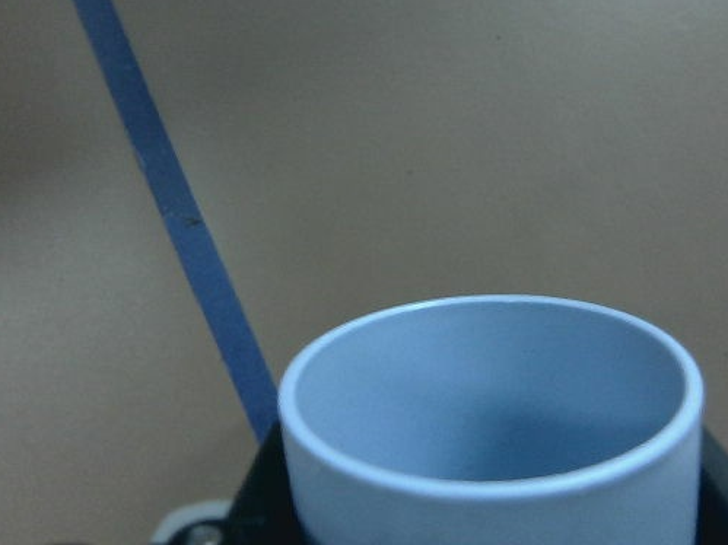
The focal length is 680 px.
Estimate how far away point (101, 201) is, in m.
0.186
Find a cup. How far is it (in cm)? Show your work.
Position in the image: (477, 420)
Edge pixels: (282, 420), (701, 420)
Span in the image = 701 − 282 = 419 px
Actual span ≈ 9.1 cm
Distance = focal length × actual span ÷ span in the image = 680 × 9.1 ÷ 419 = 14.8 cm
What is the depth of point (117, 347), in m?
0.182
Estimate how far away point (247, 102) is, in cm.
19.5
